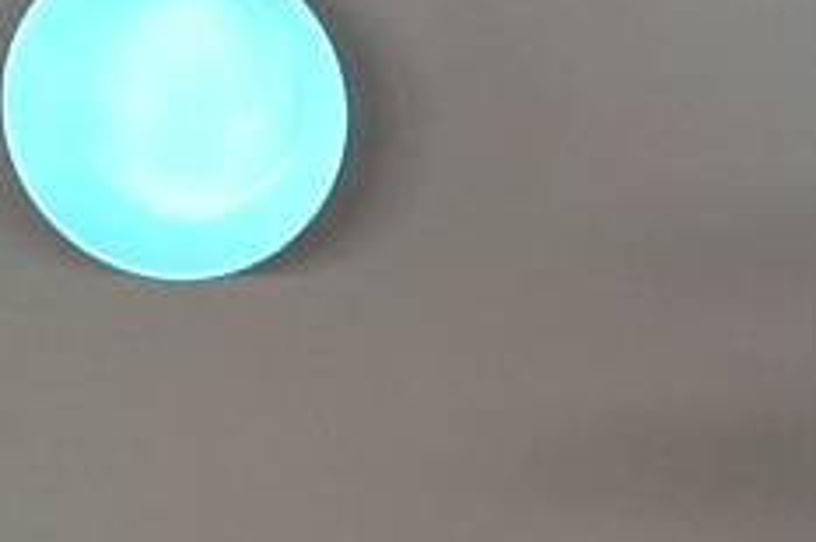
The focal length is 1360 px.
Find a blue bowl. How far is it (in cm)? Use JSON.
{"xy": [173, 78], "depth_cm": 51.3}
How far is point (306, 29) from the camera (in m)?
0.49
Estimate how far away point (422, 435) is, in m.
0.56
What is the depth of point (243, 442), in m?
0.55
